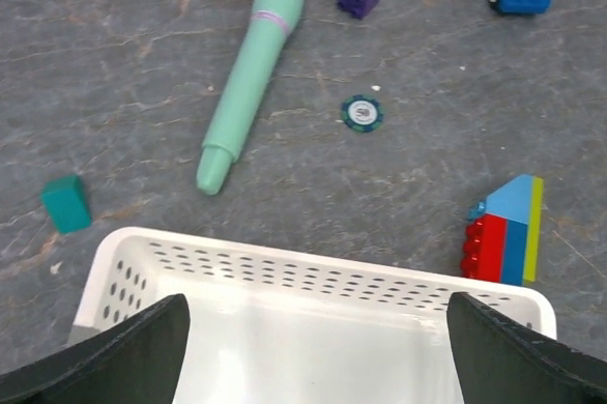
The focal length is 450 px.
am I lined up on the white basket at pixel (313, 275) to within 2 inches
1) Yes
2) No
2
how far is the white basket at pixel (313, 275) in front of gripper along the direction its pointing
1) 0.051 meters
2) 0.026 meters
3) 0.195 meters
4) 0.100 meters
4
